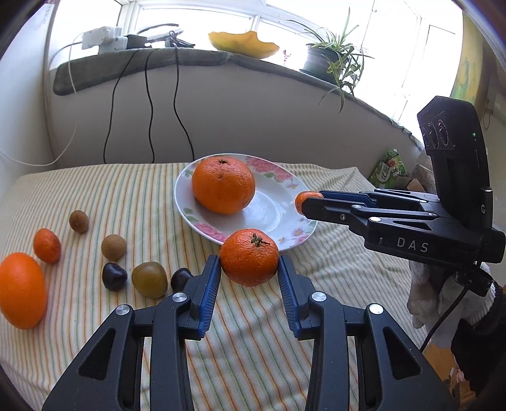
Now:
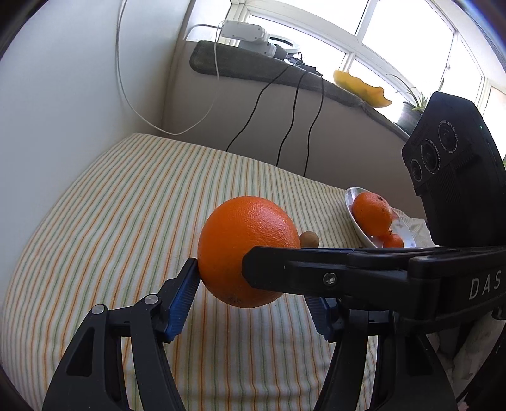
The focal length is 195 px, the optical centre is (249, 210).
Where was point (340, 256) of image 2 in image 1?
on the gripper
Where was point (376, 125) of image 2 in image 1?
[258, 75]
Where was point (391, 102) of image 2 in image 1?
[275, 44]
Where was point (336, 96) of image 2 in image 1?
[196, 61]
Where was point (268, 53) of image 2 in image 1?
[117, 48]
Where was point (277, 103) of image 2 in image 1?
[131, 94]
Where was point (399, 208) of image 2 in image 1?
[330, 161]
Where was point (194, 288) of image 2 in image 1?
on the gripper
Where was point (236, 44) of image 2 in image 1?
[95, 52]
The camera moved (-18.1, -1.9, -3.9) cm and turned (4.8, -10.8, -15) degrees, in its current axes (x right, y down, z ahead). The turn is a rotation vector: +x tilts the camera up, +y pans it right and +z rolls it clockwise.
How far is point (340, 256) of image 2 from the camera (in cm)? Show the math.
Same point in image 1: it moves with the camera, so can't triangulate
Depth ≈ 6.4 cm
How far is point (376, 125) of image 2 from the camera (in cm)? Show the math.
Same point in image 1: (258, 75)
Lens distortion: too large to triangulate
Depth ≈ 41.6 cm
